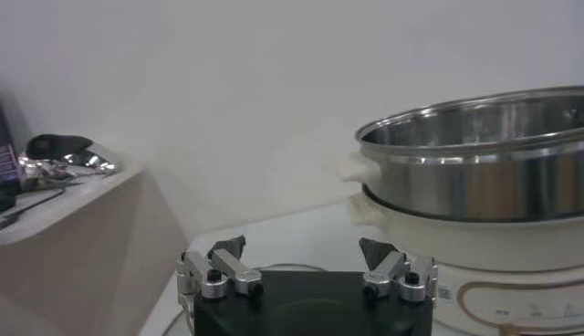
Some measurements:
Query: Could you tell me how far apart the point at 297,118 and the point at 138,262 really are? No need to be exact. Use a full sentence.
Result: The direct distance between the point at 297,118 and the point at 138,262 works out to 559 mm.
Query: What's the camera depth reading for the point at 310,257? No need to be exact. Use a full sentence.
Result: The range from the camera to the point at 310,257 is 555 mm.
Query: What is the depth value of the point at 523,288? No need to be exact. Use a full sentence.
Result: The camera sees the point at 523,288 at a depth of 275 mm.
